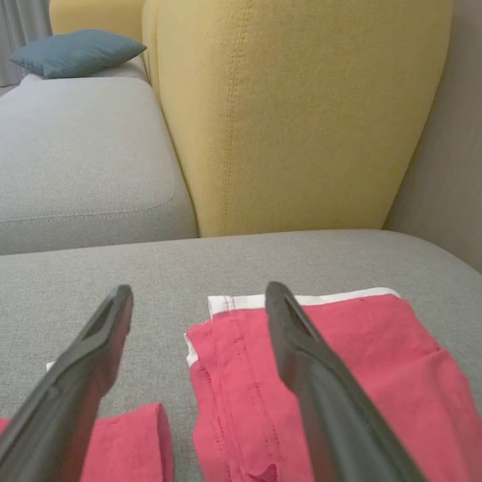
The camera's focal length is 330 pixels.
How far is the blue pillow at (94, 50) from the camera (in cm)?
146.2
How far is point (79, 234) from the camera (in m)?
0.51
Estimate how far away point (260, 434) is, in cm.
15.8
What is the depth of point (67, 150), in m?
0.63
